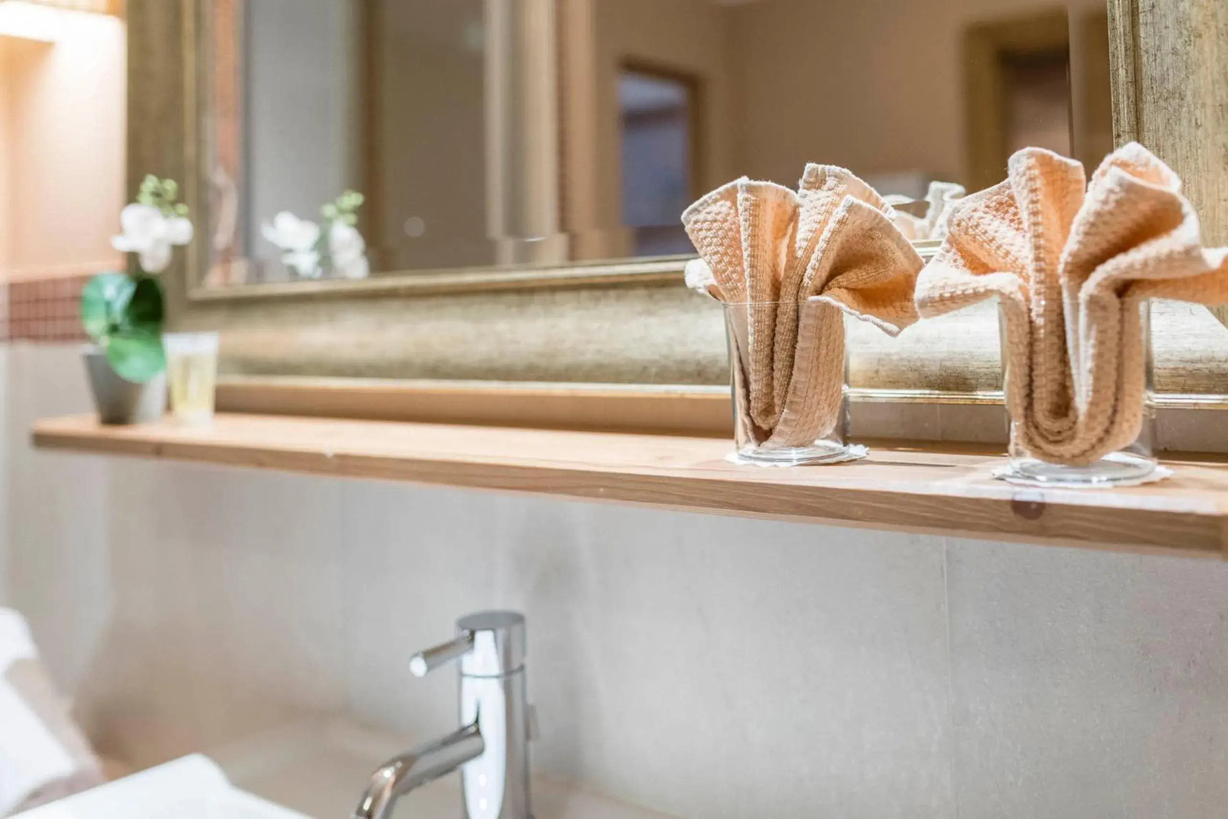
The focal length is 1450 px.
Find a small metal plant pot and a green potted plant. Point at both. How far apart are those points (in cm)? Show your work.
Small metal plant pot: pixel (123, 392), depth ≈ 117.1 cm
Green potted plant: pixel (133, 308), depth ≈ 119.6 cm
Gap across the image ≈ 6.9 cm
Depth gap = 119.6 - 117.1 = 2.5 cm
Total distance = √(gap across the image² + depth gap²) = √(6.9² + 2.5²) = 7.3 cm
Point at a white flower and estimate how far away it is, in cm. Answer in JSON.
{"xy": [151, 235], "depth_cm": 121.9}
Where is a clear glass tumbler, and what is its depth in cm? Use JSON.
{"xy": [1106, 466], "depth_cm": 72.9}
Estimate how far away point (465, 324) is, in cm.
109.6
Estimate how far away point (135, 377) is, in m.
1.175
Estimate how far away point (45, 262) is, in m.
1.503
